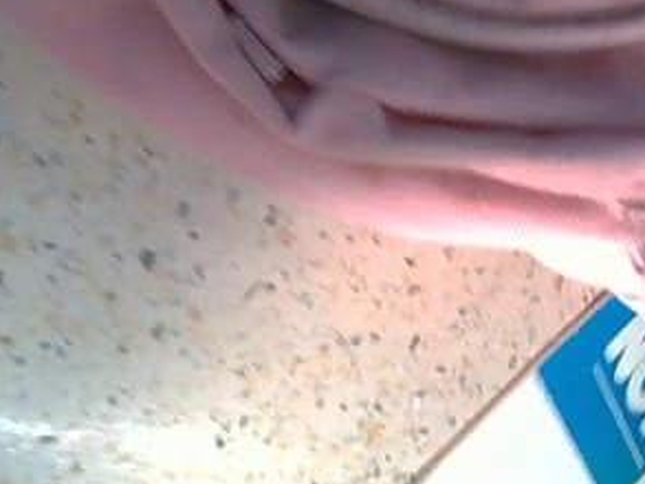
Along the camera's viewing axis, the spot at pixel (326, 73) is 12.5 cm out.
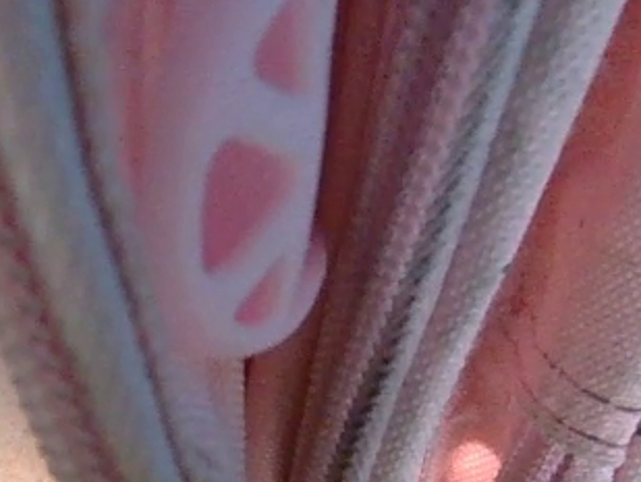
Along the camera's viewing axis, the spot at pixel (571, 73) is 8.5 cm out.
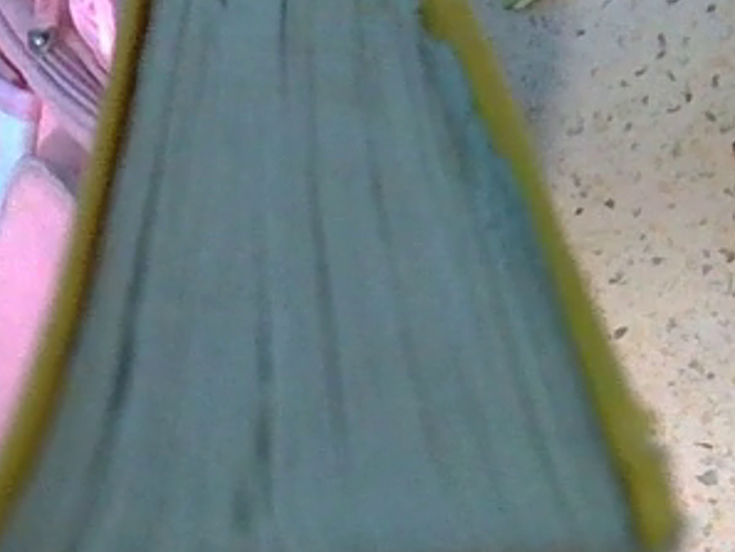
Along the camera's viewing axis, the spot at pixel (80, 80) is 33.0 cm out.
